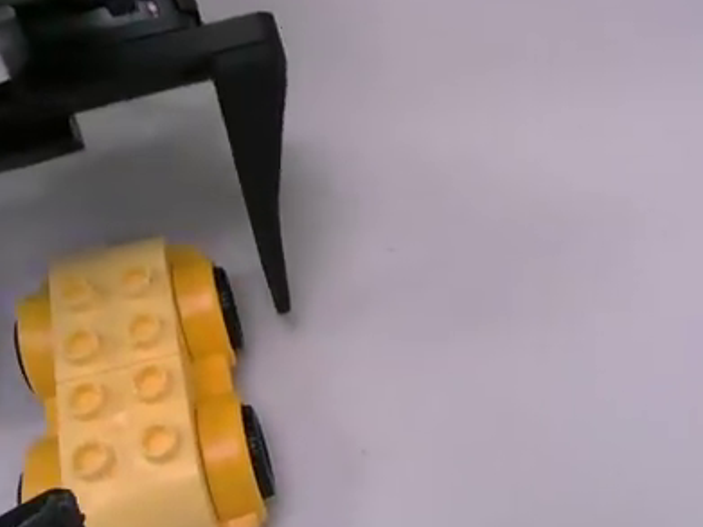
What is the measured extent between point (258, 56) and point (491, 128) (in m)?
0.123

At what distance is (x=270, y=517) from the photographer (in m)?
0.206

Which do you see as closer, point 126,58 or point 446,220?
point 126,58

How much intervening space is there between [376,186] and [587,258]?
83 mm

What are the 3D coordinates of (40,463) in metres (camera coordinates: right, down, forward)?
(-0.079, 0.051, 0.188)

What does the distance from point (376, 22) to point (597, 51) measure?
101 millimetres

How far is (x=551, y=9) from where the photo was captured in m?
0.326

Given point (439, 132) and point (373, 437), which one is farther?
point (439, 132)

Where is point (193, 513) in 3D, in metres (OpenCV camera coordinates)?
(-0.039, 0.062, 0.178)

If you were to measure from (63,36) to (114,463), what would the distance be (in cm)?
11.0

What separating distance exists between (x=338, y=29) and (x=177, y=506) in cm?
22.2

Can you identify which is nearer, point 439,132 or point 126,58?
point 126,58

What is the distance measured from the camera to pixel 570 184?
269 millimetres

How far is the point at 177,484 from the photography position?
175 millimetres

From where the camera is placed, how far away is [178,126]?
0.952ft

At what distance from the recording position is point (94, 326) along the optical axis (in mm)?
197

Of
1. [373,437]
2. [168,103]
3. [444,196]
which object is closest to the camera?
[373,437]

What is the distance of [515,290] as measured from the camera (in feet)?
0.802

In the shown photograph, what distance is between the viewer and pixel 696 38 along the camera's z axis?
31.3cm

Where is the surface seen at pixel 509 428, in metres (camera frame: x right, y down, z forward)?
(0.050, 0.052, 0.217)

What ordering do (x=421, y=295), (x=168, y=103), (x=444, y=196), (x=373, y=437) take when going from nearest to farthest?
(x=373, y=437) < (x=421, y=295) < (x=444, y=196) < (x=168, y=103)

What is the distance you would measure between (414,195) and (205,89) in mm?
102

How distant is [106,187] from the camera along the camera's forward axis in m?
0.275
